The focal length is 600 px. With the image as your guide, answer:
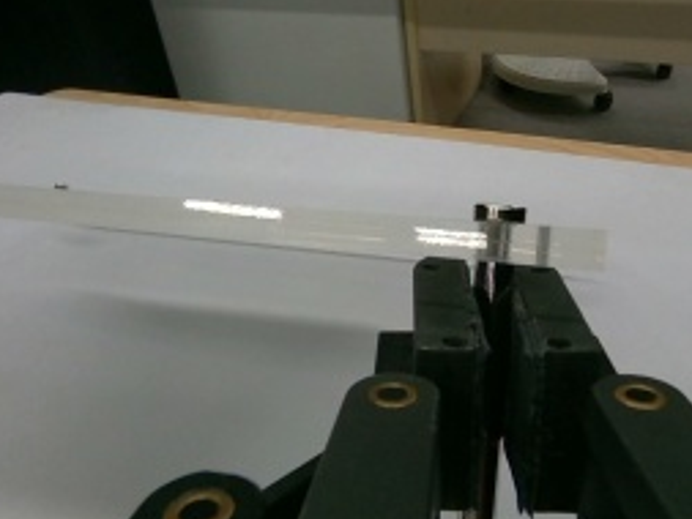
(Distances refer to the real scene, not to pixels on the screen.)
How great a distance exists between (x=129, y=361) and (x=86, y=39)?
116.1 cm

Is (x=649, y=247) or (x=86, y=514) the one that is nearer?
(x=86, y=514)

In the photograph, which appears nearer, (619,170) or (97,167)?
(619,170)

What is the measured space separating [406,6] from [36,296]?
1234 mm

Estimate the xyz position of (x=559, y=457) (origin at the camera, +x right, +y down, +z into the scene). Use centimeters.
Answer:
(2.5, 2.3, 6.6)

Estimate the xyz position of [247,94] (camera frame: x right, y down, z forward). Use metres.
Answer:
(-0.256, -0.445, 1.650)

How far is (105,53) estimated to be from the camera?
1329 mm

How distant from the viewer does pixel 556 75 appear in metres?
1.707

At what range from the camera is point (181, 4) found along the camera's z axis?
154.1cm

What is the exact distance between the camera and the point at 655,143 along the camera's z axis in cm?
149.6

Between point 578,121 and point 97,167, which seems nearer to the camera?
point 97,167

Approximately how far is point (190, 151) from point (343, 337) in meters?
0.262

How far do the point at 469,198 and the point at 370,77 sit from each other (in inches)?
46.63

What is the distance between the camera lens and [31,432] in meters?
0.281

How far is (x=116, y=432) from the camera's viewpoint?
0.895ft

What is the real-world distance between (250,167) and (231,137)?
5.9 centimetres

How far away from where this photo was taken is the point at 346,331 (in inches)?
11.83

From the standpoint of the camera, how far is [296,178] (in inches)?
16.97

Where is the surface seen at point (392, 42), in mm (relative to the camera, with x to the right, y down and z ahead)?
(115, -518, 1415)

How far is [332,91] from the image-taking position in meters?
1.552

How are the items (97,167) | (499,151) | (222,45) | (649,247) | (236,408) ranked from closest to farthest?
(236,408) < (649,247) < (499,151) < (97,167) < (222,45)

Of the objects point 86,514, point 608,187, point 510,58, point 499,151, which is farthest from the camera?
point 510,58

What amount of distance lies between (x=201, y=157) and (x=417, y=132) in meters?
0.173
